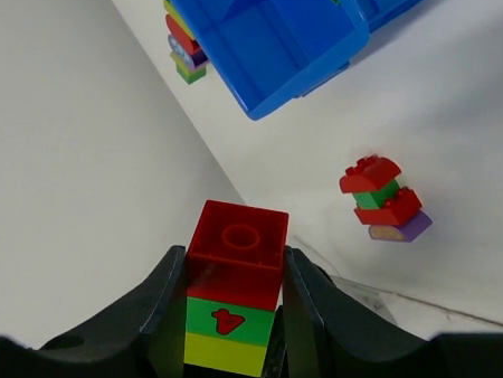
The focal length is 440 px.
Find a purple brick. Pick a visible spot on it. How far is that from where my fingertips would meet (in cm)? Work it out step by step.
Where the fingertips would meet: at (237, 249), depth ≈ 14.9 cm
Purple brick: at (386, 233), depth ≈ 42.9 cm
Ahead = object depth − fingertip depth = 42.9 − 14.9 = 28.0 cm
Right of the fingertips ≈ 14.0 cm
Down from the fingertips ≈ 2.5 cm
Total distance = √(ahead² + right² + down²) = √(28.0² + 14.0² + 2.5²) = 31.4 cm
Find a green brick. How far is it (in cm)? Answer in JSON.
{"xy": [254, 331], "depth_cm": 15.6}
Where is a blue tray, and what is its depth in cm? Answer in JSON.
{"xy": [274, 22], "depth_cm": 40.6}
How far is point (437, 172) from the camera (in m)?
0.364
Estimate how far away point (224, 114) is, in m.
0.700
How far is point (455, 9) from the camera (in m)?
0.264
